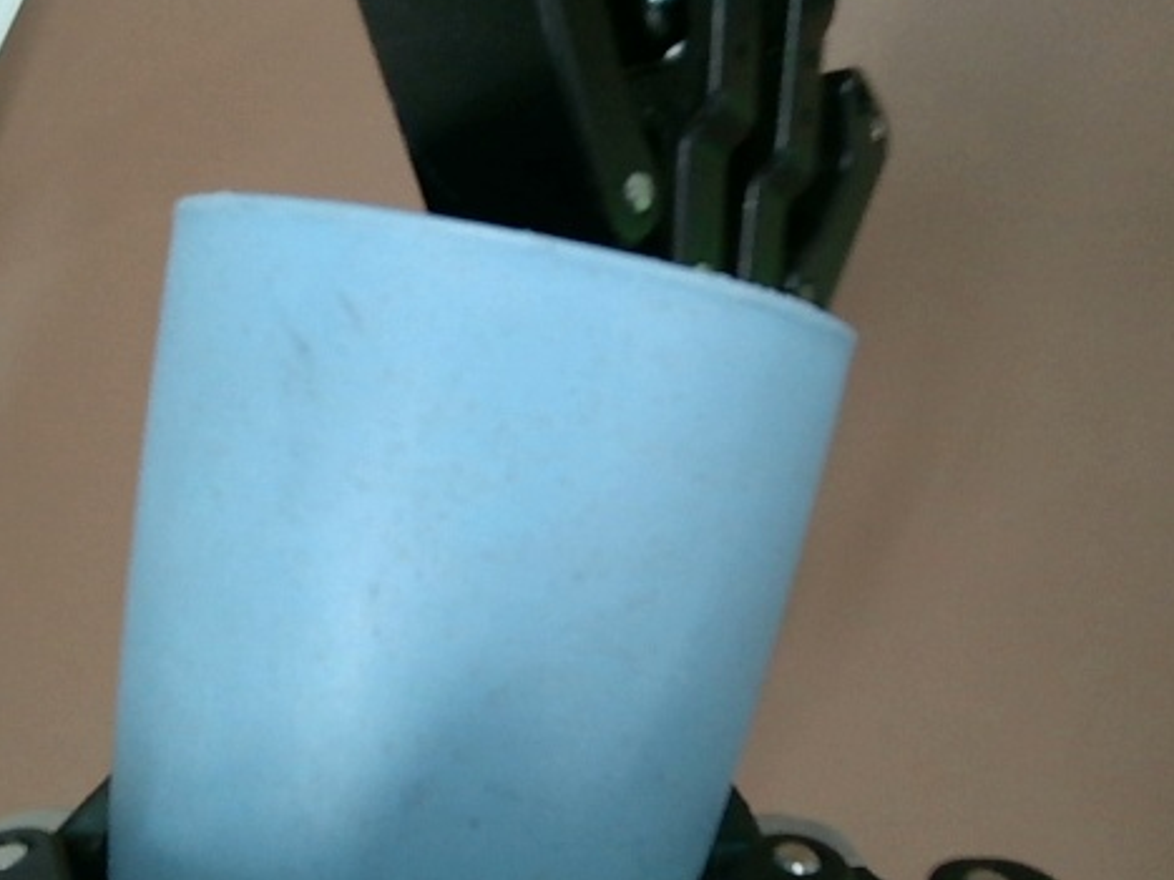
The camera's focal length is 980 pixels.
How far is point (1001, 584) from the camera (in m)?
0.470
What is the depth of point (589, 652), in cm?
10.4
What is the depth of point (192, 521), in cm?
11.0
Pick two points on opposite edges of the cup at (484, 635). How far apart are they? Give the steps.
Real size ≈ 7.9 cm
Endpoints: (130, 587), (762, 673)
Size in the image = sqrt((762 - 130)^2 + (673 - 587)^2) = 638 px
